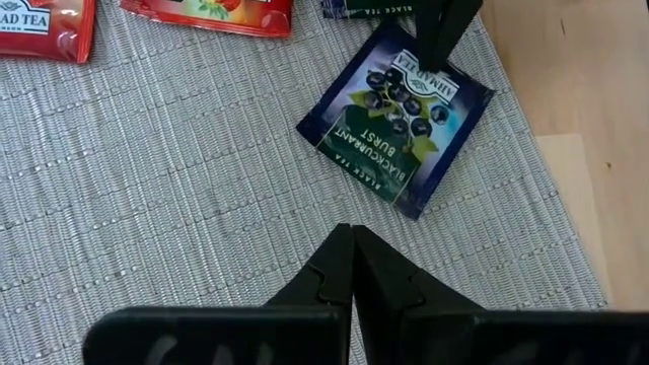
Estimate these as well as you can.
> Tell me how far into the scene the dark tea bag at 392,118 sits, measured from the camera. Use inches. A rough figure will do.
6 in.
